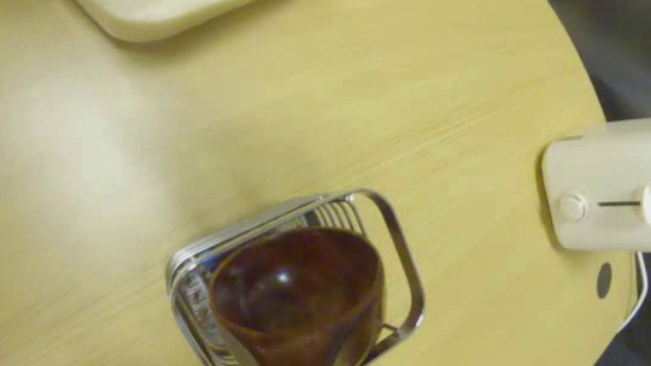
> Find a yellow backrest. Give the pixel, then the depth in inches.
can't see any yellow backrest
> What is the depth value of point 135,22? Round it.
7 inches
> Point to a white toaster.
633,183
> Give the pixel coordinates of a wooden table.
48,171
